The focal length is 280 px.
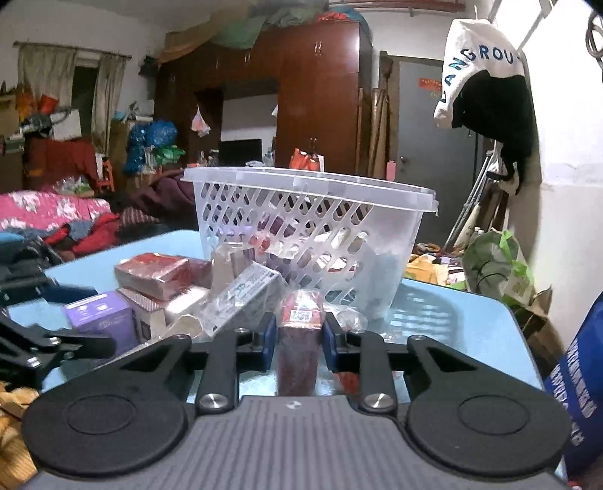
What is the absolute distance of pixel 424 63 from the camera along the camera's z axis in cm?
214.0

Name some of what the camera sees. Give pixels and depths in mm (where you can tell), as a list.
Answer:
- purple box (102, 317): 160 mm
- bag (501, 264)
- dark red box (300, 339): 123 mm

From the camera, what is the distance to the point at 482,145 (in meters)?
2.07

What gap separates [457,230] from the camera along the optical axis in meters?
1.61

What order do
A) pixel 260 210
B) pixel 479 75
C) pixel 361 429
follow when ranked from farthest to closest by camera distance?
pixel 479 75, pixel 260 210, pixel 361 429

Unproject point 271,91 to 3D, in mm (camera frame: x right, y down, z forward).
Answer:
(-304, -1774, 2720)

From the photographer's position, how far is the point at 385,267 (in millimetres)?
240

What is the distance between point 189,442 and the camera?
44mm

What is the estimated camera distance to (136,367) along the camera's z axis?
70 mm

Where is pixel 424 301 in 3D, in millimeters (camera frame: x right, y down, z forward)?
(151, 59, 312)

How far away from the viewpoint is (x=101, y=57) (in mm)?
2328

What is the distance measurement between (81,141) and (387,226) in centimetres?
349.2

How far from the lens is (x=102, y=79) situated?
8.145 ft

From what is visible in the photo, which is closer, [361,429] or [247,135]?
[361,429]

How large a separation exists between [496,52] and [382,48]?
1961mm

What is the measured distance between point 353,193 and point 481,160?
2652mm

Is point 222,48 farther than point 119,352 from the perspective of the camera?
Yes

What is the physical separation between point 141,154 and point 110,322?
3400 mm
